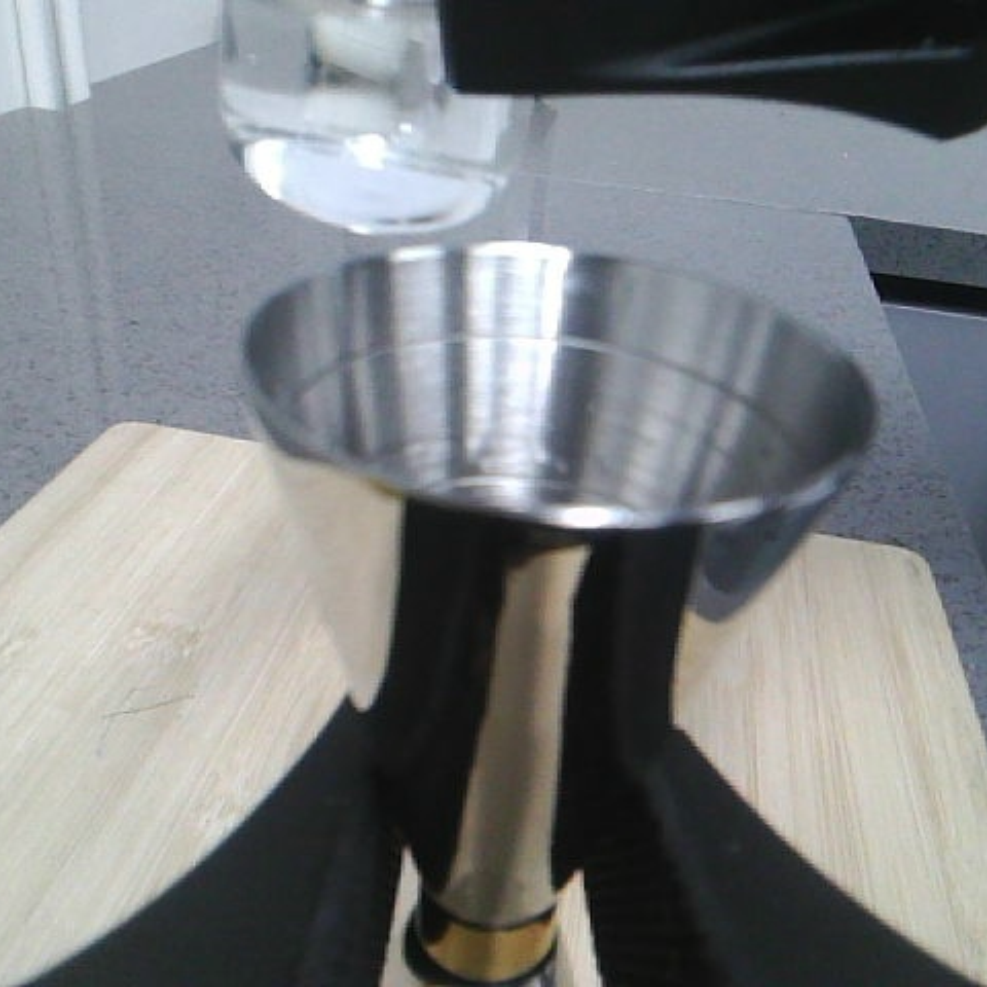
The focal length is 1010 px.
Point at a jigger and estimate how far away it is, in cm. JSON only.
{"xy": [554, 451], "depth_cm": 10.0}
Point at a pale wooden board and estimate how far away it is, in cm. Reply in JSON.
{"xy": [70, 720], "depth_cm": 24.1}
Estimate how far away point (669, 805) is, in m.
0.086
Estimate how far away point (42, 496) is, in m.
0.317
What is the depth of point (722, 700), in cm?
26.5
